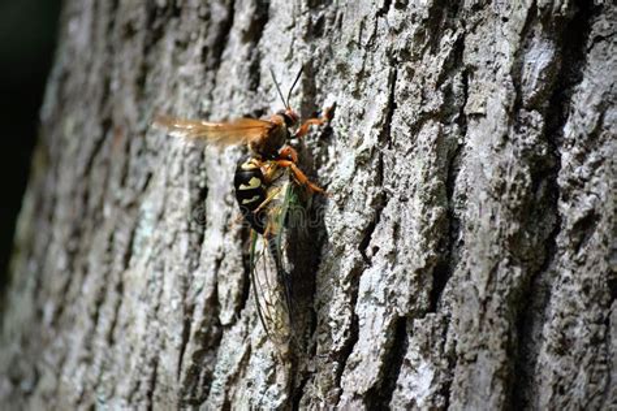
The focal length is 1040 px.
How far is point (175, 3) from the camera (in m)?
0.316
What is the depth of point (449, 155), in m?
0.244
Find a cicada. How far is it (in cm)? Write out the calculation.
Pixel: (276, 259)
Edges: (276, 165), (279, 353)
Span in pixels = √((279 − 276)² + (353 − 165)²) = 188 px
Physical span ≈ 4.9 cm
Depth = focal length × physical span ÷ span in pixels = 1040 × 4.9 ÷ 188 = 27.1 cm
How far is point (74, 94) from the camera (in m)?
0.357
